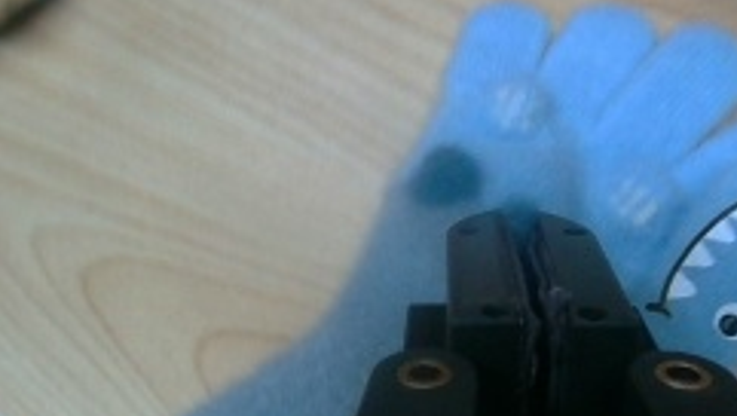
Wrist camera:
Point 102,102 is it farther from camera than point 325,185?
Yes.

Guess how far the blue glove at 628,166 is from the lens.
10.3 cm.

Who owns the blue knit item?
Can't tell from the photo.

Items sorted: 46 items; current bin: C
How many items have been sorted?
46 items have been sorted.

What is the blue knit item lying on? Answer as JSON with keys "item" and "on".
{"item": "blue knit item", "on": "light wood-grain surface"}

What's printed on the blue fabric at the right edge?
It has part of a cartoon face with an eye and a mouth of pointed white teeth.

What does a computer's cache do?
It keeps frequently used data close at hand so it can be reached faster.

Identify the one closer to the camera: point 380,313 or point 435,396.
Point 435,396.

